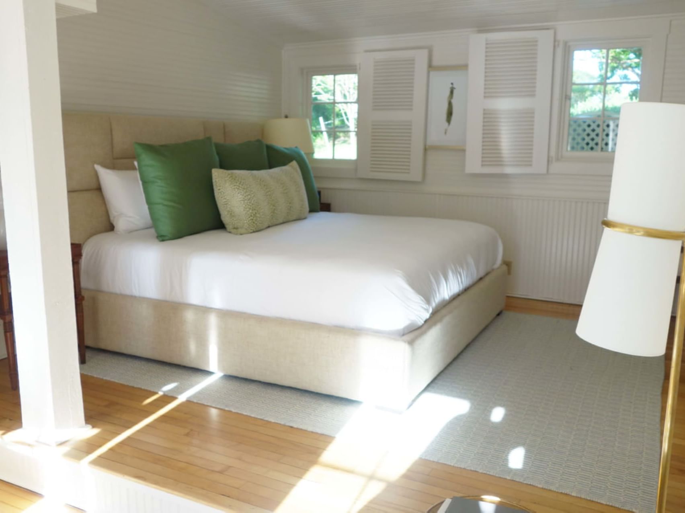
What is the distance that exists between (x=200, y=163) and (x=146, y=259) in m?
0.70

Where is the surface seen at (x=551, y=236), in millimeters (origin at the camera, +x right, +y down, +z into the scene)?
(1627, -155, 4871)

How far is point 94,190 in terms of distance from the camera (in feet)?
12.0

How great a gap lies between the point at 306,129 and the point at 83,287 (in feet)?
7.76

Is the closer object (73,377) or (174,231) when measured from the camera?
(73,377)

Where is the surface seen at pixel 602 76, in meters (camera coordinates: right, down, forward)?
(1.92, -1.33, 4.63)

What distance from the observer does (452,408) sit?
2846 mm

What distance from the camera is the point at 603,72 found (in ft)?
15.2

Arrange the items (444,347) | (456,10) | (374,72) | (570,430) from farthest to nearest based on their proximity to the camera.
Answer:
(374,72)
(456,10)
(444,347)
(570,430)

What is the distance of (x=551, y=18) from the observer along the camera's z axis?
4555 mm

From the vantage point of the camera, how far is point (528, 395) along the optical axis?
3.00 metres

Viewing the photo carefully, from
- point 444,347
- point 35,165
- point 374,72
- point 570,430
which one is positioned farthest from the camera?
point 374,72

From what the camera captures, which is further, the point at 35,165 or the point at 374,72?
the point at 374,72

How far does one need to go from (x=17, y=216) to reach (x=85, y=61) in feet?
6.22

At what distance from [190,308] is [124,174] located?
1.05 m

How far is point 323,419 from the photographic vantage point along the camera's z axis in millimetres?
2707

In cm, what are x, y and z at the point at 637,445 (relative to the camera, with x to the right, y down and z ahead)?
(118, 76, 251)

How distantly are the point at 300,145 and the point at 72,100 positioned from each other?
1.86m

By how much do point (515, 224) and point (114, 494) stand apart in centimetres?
371

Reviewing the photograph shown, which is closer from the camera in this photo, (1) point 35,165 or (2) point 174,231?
(1) point 35,165

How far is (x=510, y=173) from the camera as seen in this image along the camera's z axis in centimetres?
489

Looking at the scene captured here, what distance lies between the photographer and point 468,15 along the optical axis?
15.0ft

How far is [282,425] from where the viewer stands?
265cm
